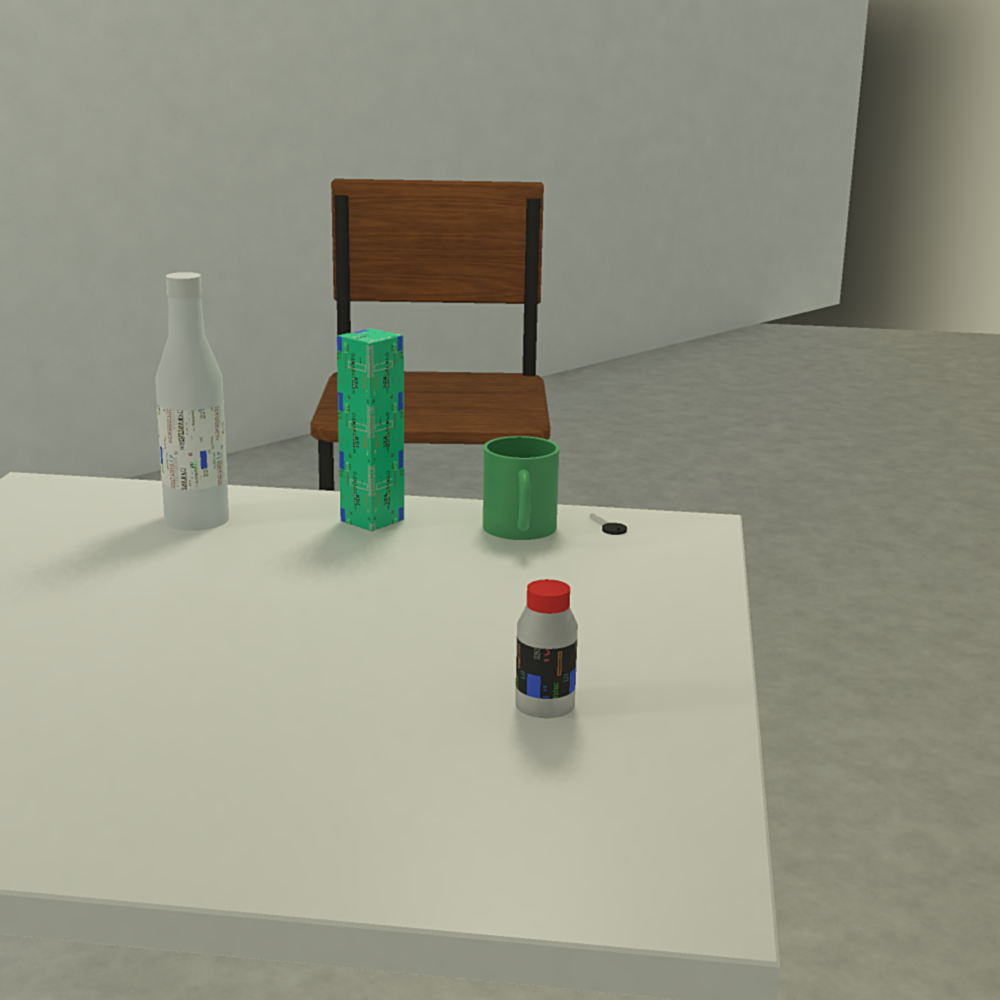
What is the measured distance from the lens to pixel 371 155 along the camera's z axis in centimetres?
407.4

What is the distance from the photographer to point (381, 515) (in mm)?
1351

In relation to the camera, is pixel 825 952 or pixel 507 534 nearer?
pixel 507 534

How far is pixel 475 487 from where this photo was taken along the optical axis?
147.15 inches

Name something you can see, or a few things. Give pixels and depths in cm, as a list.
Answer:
- mug [520,487]: 128.6 cm
- bottle [190,415]: 130.4 cm

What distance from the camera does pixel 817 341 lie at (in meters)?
5.380

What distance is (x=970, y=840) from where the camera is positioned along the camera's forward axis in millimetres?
2213

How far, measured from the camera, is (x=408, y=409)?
8.984ft

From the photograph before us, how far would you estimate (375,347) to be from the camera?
50.92 inches

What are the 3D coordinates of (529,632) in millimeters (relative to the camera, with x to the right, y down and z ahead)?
(20, 90, 991)

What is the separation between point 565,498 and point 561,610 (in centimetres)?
268.3

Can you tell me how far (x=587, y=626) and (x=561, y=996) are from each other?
87.9 centimetres

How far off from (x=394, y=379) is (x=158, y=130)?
98.57 inches

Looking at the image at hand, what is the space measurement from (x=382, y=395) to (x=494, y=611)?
0.824ft

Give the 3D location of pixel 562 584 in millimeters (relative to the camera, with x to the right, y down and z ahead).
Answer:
(43, 58, 1003)

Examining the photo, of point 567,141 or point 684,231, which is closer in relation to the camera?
point 567,141

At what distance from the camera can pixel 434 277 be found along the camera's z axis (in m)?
2.931

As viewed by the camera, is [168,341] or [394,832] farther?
[168,341]
